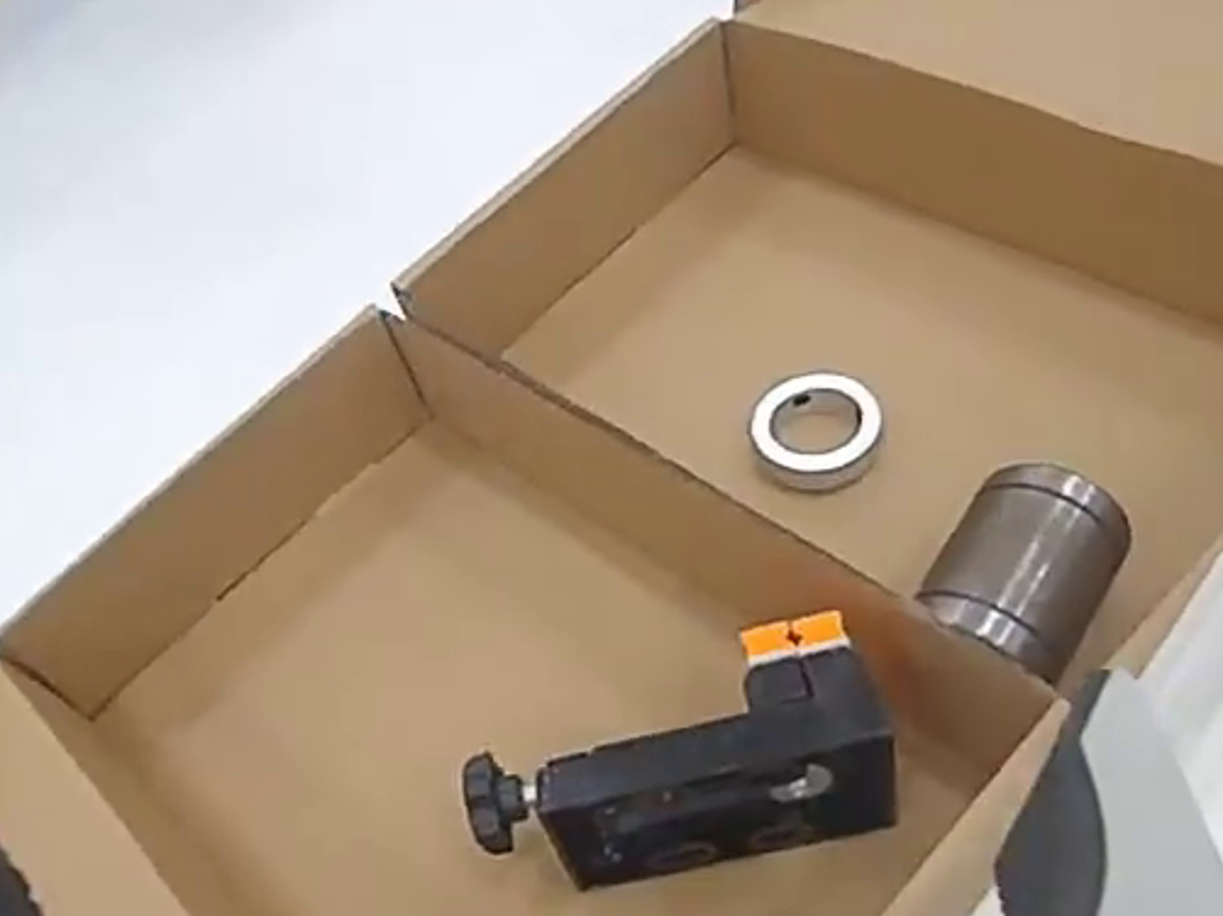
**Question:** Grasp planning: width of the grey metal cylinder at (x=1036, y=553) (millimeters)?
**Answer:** 48 mm.

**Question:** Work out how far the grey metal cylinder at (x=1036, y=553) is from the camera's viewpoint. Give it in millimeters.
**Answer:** 358 mm.

